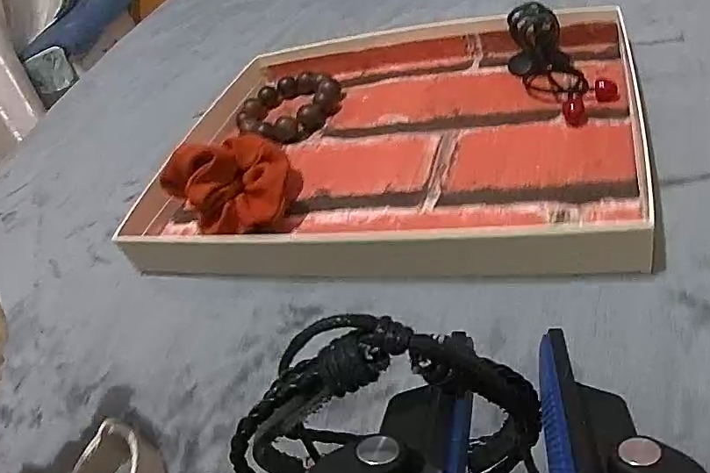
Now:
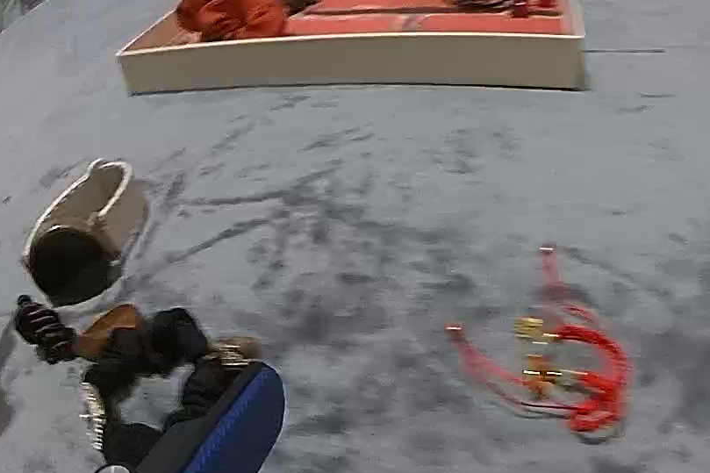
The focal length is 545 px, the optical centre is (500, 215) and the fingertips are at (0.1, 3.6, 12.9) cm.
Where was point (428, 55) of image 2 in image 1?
[456, 254]
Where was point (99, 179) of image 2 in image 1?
[109, 444]
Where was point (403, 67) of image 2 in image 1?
[431, 261]
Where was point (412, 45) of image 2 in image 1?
[437, 245]
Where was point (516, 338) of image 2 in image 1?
out of view
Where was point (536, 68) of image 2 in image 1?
[595, 258]
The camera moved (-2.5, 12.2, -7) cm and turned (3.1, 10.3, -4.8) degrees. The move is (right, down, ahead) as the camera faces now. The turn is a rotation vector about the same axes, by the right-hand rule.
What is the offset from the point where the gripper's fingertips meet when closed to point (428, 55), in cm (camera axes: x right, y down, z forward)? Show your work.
In image 1: (456, 254)
Lens distortion: small
Without the rotation = (456, 254) rotated by (-3.1, -10.3, 4.8) degrees = (350, 277)
Parallax in y = 277 - 55 = 222 px
Pixels from centre = 277 - 215 = 62 px
Depth = (focal length * move down - pixels from centre * move ahead) / parallax = (545 * 12.2 - 62 * (-7)) / 222 = (6649 - (-434)) / 222 = 7083 / 222 = 31.9 cm
Right of the camera: about -4.4 cm
Down from the camera: about -9.7 cm
From the fingertips = (right, down, depth) - fingertips = (-4.4, -9.7, 31.9) - (0.1, 3.6, 12.9) = (-4.5, -13.3, 19.0) cm
Would the fingertips close on that exact spot? no
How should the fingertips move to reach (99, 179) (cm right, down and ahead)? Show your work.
In image 1: (109, 444)
Lens distortion: too large to triangulate
Estimated depth: about 22.8 cm
Right of the camera: about -21.0 cm
Down from the camera: about -1.9 cm
From the fingertips = (right, down, depth) - fingertips = (-21.0, -1.9, 22.8) - (0.1, 3.6, 12.9) = (-21.1, -5.5, 9.9) cm
Would the fingertips close on that exact spot? no
